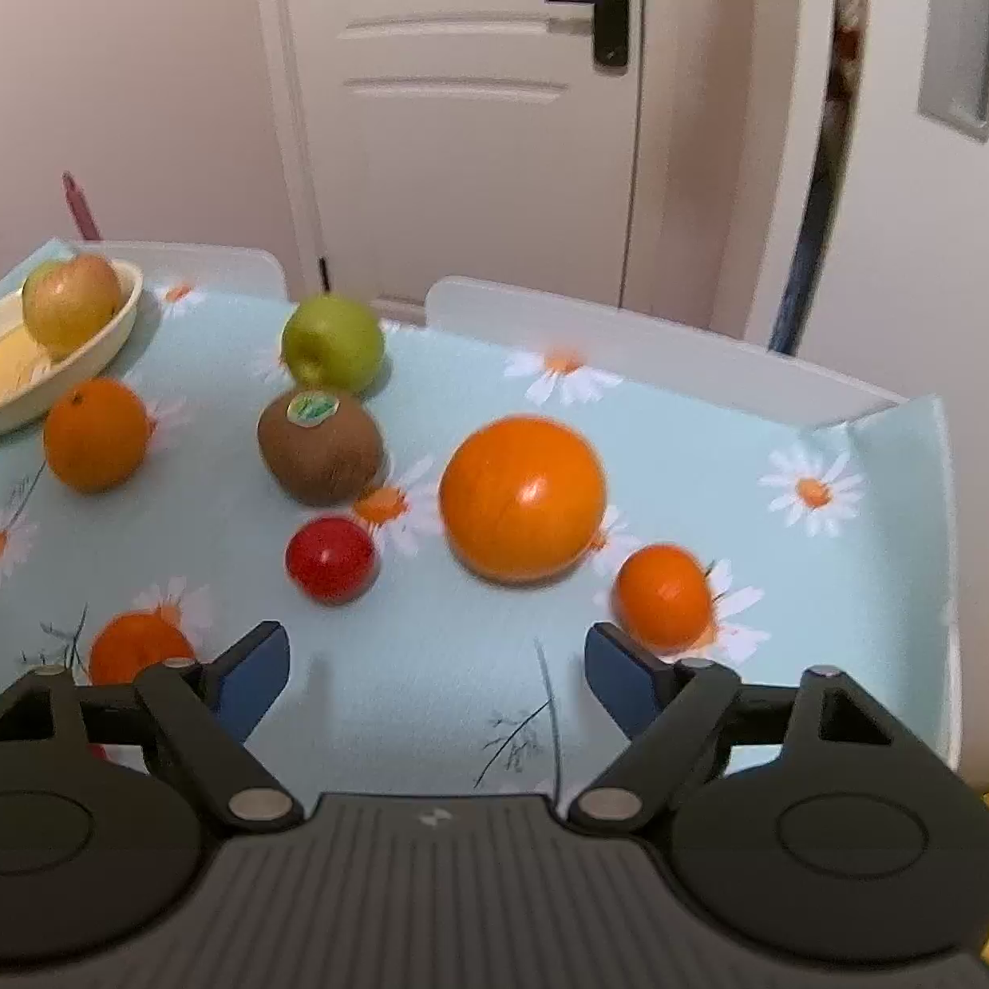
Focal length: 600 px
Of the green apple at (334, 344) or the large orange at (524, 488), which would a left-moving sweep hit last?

the green apple

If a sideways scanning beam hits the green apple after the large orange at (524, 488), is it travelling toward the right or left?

left

